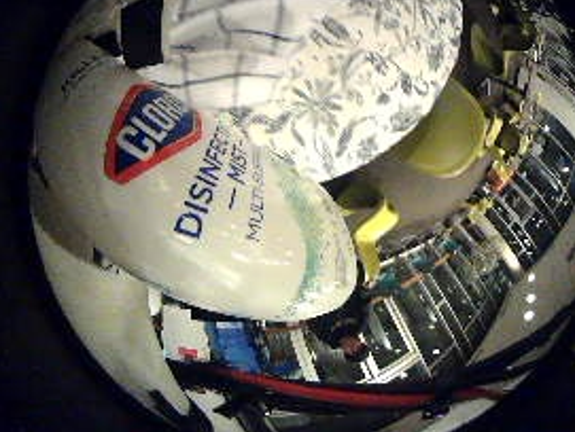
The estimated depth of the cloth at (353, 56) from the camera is 16.8 centimeters.
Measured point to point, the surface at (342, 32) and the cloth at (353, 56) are 4.8 centimeters apart.
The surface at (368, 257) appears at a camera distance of 153.3 centimeters.
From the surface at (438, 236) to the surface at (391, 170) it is 297.6 centimeters.
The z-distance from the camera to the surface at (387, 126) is 28.8 centimeters.
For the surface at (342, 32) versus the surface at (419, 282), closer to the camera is the surface at (342, 32).
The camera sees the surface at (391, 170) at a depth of 161.6 centimeters.
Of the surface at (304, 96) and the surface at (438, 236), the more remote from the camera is the surface at (438, 236).
